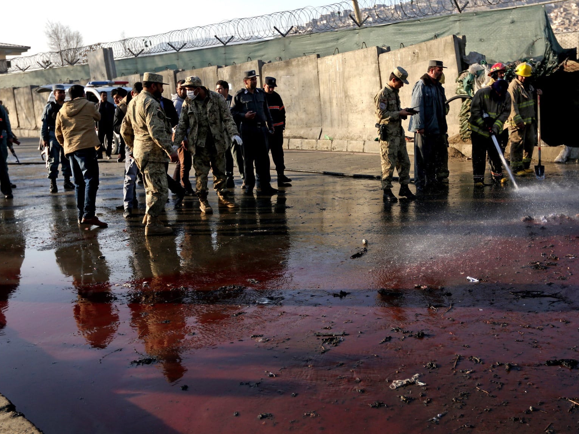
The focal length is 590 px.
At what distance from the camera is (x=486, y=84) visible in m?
11.4

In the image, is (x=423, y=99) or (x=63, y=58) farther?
(x=63, y=58)

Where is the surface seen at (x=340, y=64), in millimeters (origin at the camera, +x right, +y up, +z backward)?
(1410, 4167, -16115)

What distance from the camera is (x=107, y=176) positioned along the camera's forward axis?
517 inches

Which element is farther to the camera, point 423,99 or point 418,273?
point 423,99

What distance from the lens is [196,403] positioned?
124 inches

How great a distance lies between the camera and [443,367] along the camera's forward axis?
3311mm

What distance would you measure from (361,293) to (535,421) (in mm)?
2038

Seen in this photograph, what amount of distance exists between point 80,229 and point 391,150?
438 centimetres

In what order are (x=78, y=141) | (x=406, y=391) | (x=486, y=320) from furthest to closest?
(x=78, y=141), (x=486, y=320), (x=406, y=391)

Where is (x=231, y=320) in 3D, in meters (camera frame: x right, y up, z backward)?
(-0.42, -0.74, -4.31)

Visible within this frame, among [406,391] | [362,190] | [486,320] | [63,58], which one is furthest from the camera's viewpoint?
[63,58]

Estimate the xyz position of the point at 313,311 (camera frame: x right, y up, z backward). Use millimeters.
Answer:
(180, -693, -4341)

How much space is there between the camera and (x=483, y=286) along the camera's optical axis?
15.2 feet

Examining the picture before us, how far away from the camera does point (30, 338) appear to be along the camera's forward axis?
4.25 m

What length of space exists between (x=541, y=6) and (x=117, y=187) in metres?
9.14

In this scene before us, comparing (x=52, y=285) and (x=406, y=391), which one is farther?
(x=52, y=285)

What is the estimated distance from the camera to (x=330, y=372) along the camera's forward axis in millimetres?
3355

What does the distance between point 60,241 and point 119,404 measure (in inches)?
177

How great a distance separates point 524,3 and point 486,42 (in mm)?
1496

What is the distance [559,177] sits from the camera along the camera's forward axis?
378 inches

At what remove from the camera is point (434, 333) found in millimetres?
3779

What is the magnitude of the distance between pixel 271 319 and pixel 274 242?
7.65ft
